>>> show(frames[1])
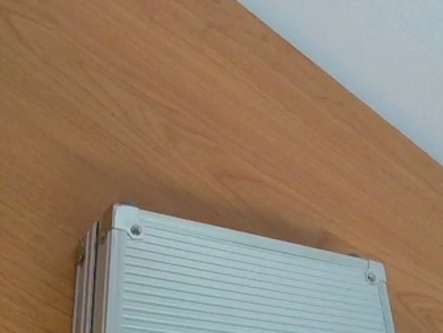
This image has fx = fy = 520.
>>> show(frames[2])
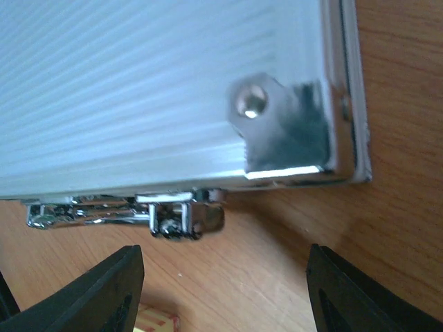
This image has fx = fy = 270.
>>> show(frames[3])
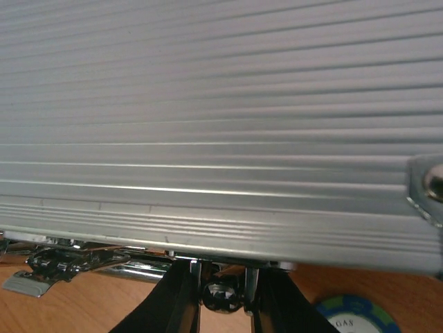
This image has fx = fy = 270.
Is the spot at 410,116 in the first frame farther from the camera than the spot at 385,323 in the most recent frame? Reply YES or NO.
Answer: YES
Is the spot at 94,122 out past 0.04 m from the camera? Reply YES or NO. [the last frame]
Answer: YES
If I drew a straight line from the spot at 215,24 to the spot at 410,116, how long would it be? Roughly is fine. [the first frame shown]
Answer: 0.23 m
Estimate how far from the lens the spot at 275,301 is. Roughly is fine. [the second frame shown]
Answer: 0.12 m
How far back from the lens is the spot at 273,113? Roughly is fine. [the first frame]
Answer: 0.49 m
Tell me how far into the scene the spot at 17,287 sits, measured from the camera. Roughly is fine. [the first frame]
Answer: 0.29 m
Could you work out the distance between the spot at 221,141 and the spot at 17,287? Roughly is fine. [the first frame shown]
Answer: 0.21 m
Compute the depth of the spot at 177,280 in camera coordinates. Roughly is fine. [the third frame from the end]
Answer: 0.28 m
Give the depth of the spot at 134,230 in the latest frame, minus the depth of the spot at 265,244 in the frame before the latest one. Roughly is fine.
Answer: -0.05 m
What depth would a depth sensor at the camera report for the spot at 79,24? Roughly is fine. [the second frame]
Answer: 0.09 m
